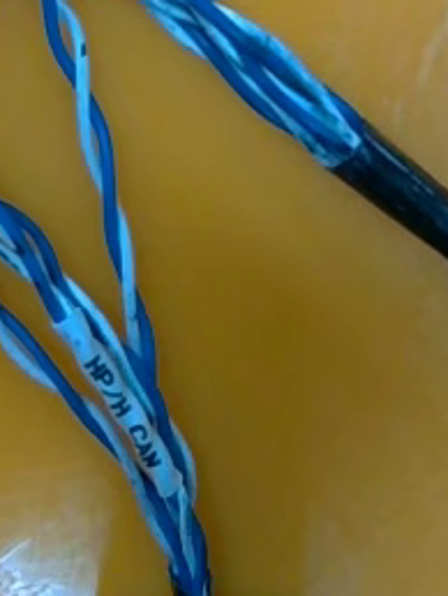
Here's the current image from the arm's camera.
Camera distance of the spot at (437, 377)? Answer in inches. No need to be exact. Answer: Depth: 4 inches.
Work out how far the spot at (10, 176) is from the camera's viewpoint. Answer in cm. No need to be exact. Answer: Around 8 centimeters.
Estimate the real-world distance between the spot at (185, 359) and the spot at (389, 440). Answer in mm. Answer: Roughly 22 millimeters.
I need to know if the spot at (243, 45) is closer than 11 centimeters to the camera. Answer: yes
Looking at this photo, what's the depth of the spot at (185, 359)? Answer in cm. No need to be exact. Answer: 9 centimeters or so.
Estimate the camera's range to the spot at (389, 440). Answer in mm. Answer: Depth: 94 millimeters.
